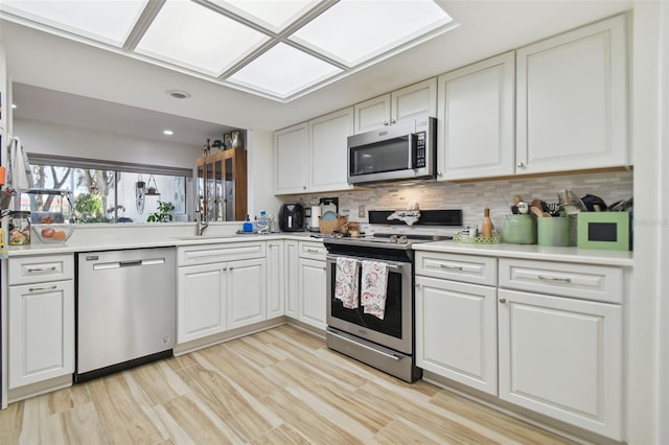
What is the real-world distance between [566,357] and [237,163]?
3.84 metres

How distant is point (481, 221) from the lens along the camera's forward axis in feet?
7.90

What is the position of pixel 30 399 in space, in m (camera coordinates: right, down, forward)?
(-1.82, 1.06, 1.94)

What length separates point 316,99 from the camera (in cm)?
287

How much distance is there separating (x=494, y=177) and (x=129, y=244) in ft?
8.39

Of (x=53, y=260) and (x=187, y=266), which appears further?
(x=187, y=266)

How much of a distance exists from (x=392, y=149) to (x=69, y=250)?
7.56ft

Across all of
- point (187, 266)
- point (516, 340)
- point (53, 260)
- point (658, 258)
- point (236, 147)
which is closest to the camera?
point (658, 258)

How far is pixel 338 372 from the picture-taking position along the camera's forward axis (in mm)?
2287

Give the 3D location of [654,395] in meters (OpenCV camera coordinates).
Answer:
(1.33, 0.72, 1.35)

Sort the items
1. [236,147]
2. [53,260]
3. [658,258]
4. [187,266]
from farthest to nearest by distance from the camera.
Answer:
1. [236,147]
2. [187,266]
3. [53,260]
4. [658,258]

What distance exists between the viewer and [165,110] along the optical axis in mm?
3082

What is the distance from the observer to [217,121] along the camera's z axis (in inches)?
139

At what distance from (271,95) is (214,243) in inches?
53.6

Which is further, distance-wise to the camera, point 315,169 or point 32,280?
point 315,169

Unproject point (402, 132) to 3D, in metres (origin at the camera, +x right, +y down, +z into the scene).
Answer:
(0.51, -0.68, 2.42)

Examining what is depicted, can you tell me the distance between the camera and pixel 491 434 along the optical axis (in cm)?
163

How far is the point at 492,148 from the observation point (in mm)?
2105

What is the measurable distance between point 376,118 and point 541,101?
1240 millimetres

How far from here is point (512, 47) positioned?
199 cm

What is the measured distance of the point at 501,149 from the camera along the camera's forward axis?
6.79 ft

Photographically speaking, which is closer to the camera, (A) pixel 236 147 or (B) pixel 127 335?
(B) pixel 127 335

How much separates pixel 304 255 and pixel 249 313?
73 cm
